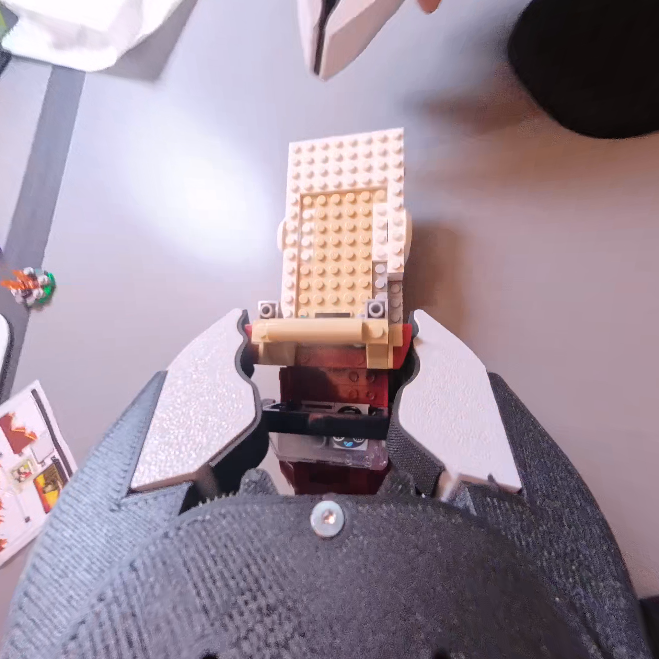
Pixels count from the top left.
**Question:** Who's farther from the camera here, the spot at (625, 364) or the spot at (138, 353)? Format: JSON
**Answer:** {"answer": "spot at (138, 353)"}

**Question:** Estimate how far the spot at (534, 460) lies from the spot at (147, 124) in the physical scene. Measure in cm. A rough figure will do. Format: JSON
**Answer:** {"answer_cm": 36}

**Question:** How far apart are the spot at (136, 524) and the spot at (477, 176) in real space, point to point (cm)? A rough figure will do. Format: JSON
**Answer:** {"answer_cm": 24}

